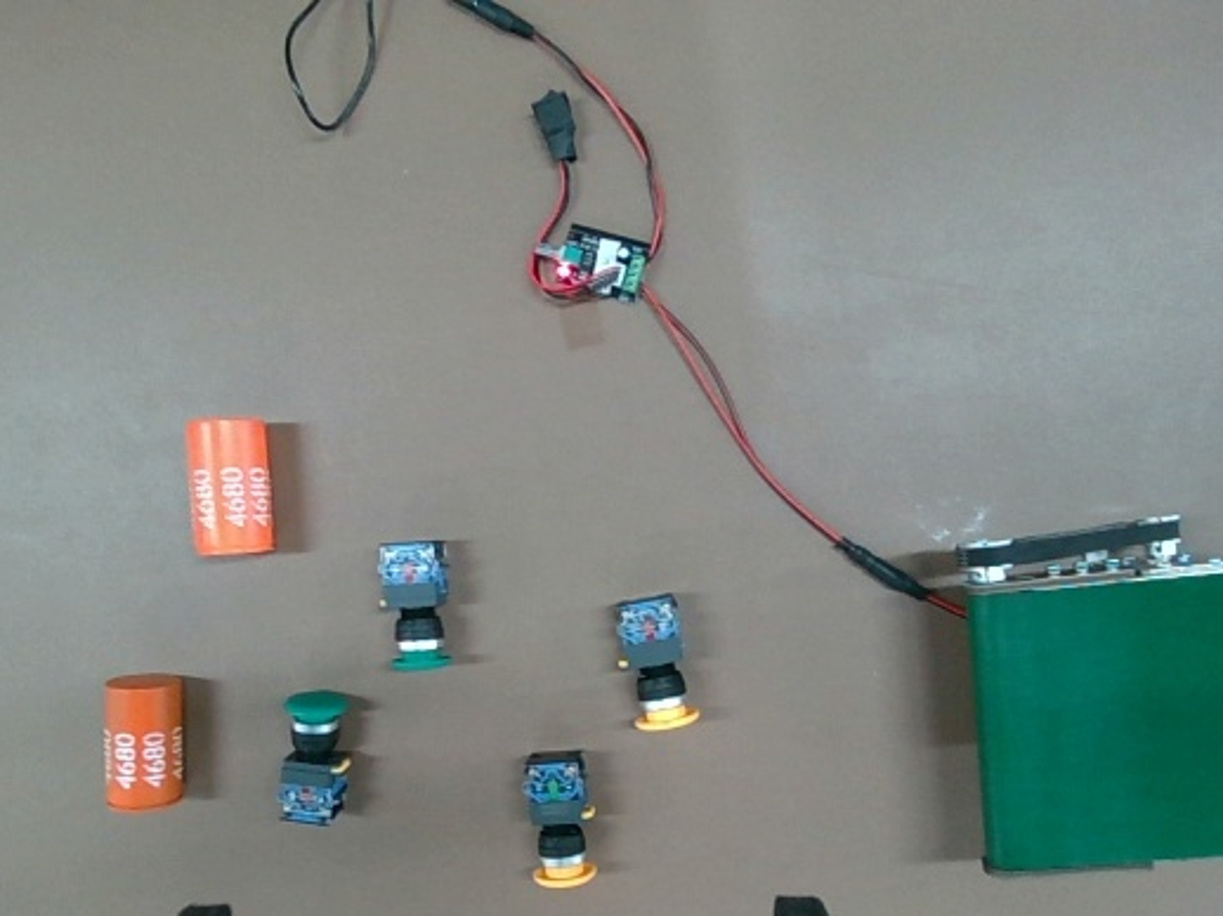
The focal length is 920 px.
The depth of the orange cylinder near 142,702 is fifty-six centimetres.
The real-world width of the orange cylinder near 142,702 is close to five centimetres.
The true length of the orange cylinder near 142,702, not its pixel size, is eight centimetres.
